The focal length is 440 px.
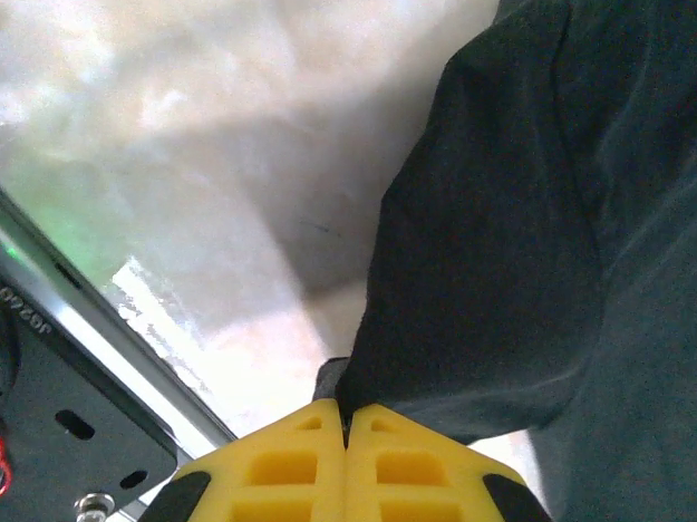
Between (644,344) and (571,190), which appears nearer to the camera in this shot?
(571,190)

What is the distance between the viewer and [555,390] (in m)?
0.223

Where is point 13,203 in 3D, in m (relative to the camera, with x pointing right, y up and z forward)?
(-0.098, 0.017, 0.126)

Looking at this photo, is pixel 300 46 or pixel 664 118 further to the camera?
pixel 664 118

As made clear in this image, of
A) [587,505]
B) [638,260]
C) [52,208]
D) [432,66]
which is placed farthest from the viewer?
[587,505]

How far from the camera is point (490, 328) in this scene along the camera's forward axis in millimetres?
169

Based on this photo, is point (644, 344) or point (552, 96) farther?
point (644, 344)

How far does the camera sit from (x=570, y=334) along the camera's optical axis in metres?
0.187

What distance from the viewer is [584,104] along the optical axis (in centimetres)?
17.6

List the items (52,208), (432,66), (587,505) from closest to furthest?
1. (52,208)
2. (432,66)
3. (587,505)

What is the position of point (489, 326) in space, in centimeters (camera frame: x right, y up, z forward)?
(5.4, -2.5, 16.9)

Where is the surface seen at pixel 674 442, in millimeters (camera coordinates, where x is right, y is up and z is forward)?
(187, -104, 250)

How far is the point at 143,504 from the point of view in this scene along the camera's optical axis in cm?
18.2

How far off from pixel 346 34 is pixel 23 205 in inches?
4.41

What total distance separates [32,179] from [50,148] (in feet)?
0.035

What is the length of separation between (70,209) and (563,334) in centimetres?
19.0

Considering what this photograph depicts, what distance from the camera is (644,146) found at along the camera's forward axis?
0.616 feet

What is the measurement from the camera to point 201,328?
0.163m

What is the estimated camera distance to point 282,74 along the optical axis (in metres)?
0.140

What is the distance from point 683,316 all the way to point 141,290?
25.4 cm

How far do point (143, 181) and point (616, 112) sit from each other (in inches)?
7.10

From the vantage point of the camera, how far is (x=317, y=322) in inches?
7.12

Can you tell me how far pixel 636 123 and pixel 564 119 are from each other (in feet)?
0.110
